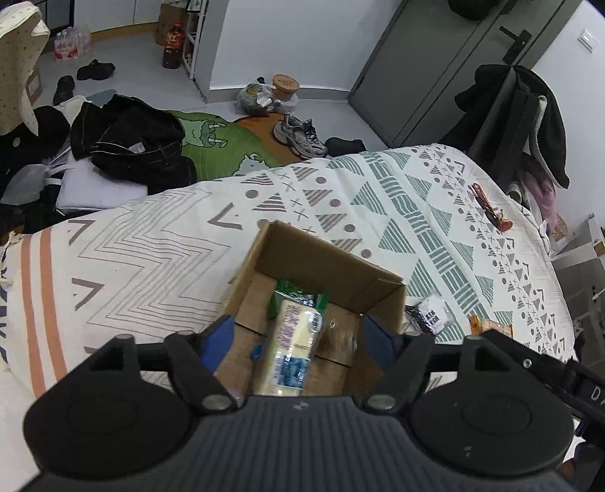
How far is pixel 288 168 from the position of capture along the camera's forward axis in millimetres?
427

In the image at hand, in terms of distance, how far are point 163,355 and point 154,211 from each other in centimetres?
27.4

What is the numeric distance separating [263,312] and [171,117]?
88.7 cm

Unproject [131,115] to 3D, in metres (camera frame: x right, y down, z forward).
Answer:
(-0.528, -0.429, 0.692)

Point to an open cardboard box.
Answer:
[314,261]

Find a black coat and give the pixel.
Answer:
(529, 113)

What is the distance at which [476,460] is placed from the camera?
0.035m

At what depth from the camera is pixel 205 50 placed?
0.996 metres

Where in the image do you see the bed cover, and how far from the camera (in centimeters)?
(151, 242), 29.4 centimeters

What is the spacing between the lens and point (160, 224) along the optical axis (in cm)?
30.6

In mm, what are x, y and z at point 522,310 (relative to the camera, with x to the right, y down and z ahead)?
(484, 127, 460)

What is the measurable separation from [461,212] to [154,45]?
198.1 centimetres

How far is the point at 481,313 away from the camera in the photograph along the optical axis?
1.362 ft

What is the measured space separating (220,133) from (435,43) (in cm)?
114.5

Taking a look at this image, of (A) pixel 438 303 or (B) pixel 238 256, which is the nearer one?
(B) pixel 238 256

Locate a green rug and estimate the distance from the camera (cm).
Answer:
(219, 144), 102.7 cm

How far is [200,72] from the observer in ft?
3.620

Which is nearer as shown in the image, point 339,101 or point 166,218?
point 166,218

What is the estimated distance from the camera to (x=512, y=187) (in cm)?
74.3

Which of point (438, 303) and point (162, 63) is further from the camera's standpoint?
point (162, 63)

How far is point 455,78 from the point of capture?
0.999 metres
